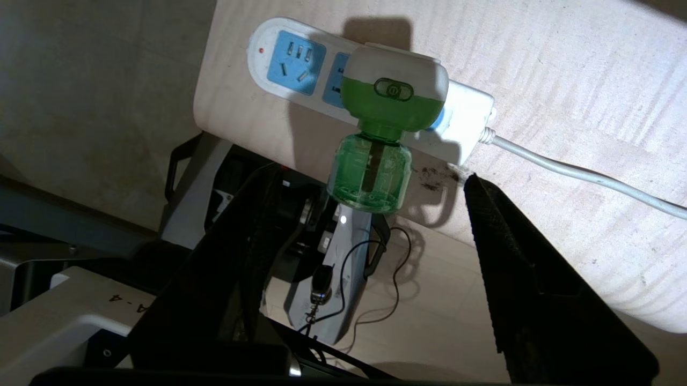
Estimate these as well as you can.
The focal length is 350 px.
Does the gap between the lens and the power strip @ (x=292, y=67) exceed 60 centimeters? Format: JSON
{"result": false}
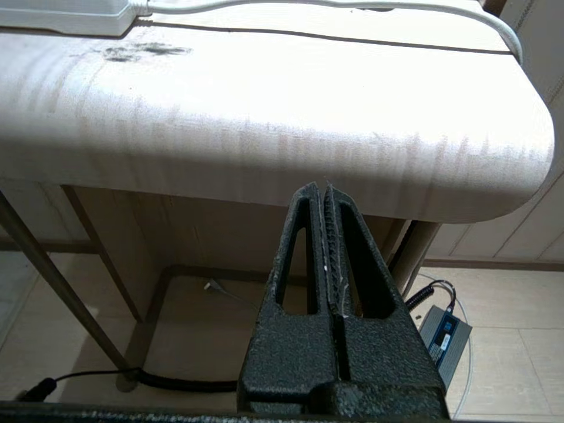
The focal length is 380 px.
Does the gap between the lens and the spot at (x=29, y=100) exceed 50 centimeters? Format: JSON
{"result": false}
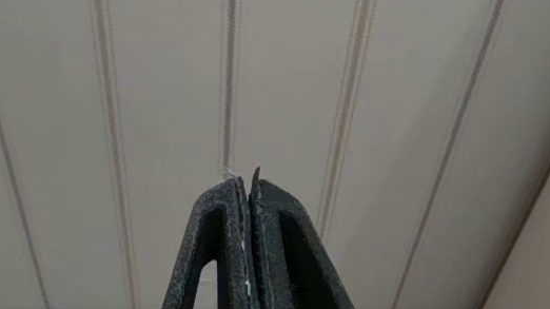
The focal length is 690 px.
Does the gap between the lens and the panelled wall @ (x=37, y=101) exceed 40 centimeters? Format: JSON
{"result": true}
